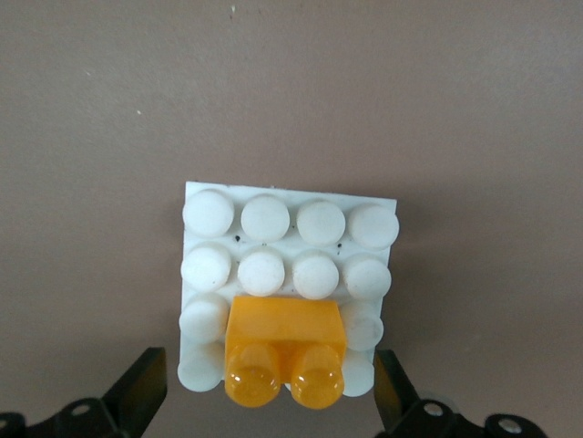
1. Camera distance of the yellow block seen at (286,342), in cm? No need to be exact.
The depth is 18 centimetres.
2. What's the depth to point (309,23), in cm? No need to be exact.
20 centimetres, roughly.
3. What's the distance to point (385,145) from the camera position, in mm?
That's 215 millimetres.
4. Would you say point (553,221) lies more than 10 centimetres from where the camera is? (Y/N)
Y
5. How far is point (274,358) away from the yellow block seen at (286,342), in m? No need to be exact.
They're about 0.01 metres apart.
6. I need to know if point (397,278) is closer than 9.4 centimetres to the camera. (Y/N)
N
